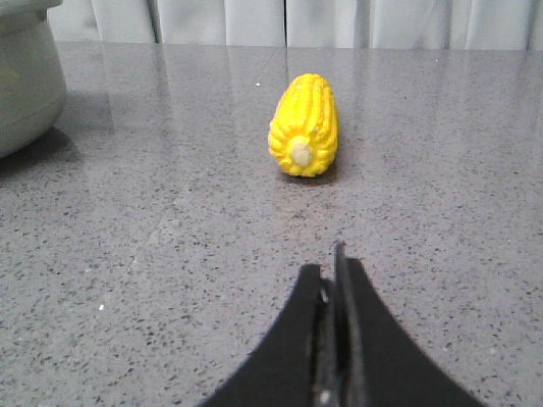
do i go right to grab the corn?
A) Yes
B) No
=> B
How far must the end effector move forward until its tips are level with the corn?
A) 10.4 cm
B) 22.0 cm
=> B
